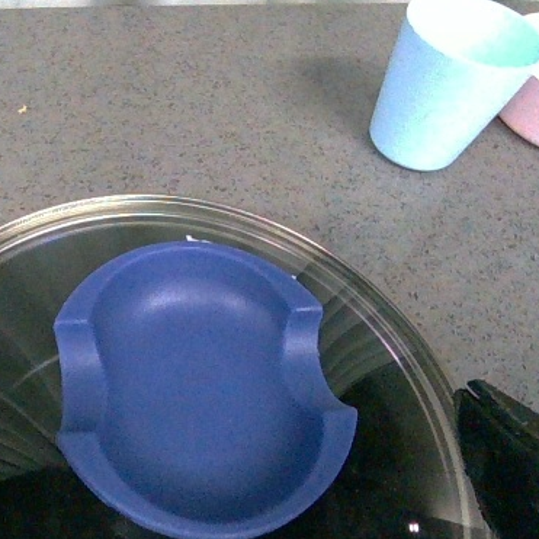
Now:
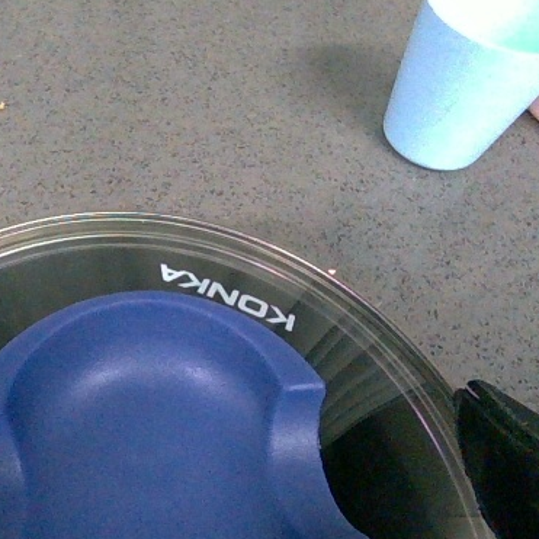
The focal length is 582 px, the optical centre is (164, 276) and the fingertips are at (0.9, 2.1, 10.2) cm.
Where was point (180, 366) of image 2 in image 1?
[213, 295]
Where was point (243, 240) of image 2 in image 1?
[251, 219]
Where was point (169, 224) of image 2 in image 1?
[186, 209]
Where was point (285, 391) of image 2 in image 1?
[293, 312]
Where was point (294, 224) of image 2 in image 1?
[290, 217]
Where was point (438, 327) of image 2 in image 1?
[417, 307]
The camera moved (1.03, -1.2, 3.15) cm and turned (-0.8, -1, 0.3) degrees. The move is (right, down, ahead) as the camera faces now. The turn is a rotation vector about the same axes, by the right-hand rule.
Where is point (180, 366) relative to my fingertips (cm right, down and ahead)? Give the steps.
Same point in image 1: (213, 295)
Lens distortion: small
With the camera's turn undone = (213, 295) rotated by (0.8, 1, -0.3) degrees = (223, 287)
Disparity in y = 287 − 366 = -79 px
Pixels from centre = 287 − 276 = 11 px
Depth = (focal length × move down − pixels from centre × move ahead) ÷ disparity = (582 × (-1.2) − 11 × 3.15) ÷ (-79) = (-698.4 − 34.65) ÷ (-79) = -733.05 ÷ (-79) = 9.3 cm
Right of the camera = (x − centre x) × depth ÷ focal length = (180 − 164) × 9.3 ÷ 582 = 0.3 cm
Down from the camera = (y − centre y) × depth ÷ focal length = (366 − 276) × 9.3 ÷ 582 = 1.4 cm
From the fingertips = (right, down, depth) − fingertips = (0.3, 1.4, 9.3) − (0.9, 2.1, 10.2) = (-0.6, -0.7, -0.9) cm
Would closing now pinch that exact spot? maybe
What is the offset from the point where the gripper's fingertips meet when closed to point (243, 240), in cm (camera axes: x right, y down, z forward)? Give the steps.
Same point in image 1: (251, 219)
Lens distortion: small
With the camera's turn undone = (251, 219) rotated by (0.8, 1, -0.3) degrees = (261, 210)
Disparity in y = 210 − 240 = -30 px
Pixels from centre = 210 − 276 = -66 px
Depth = (focal length × move down − pixels from centre × move ahead) ÷ disparity = (582 × (-1.2) − (-66) × 3.15) ÷ (-30) = (-698.4 − (-207.9)) ÷ (-30) = -490.5 ÷ (-30) = 16.4 cm
Right of the camera = (x − centre x) × depth ÷ focal length = (243 − 164) × 16.4 ÷ 582 = 2.2 cm
Down from the camera = (y − centre y) × depth ÷ focal length = (240 − 276) × 16.4 ÷ 582 = -1.0 cm
From the fingertips = (right, down, depth) − fingertips = (2.2, -1.0, 16.4) − (0.9, 2.1, 10.2) = (1.3, -3.1, 6.2) cm
Would closing now pinch that exact spot? no
